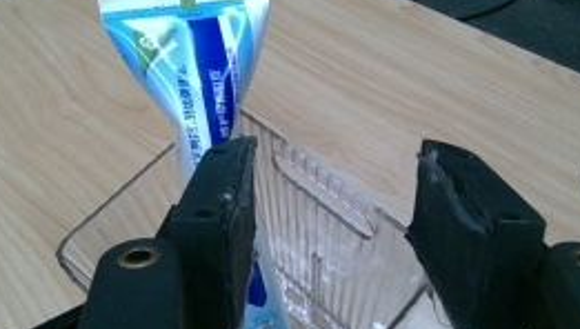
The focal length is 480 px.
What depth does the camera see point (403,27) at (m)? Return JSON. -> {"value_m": 0.41}
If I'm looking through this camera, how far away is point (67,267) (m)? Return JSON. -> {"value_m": 0.18}
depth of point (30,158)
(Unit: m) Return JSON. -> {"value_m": 0.34}
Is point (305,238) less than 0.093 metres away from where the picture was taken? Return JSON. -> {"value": false}
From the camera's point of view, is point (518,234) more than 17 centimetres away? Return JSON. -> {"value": false}
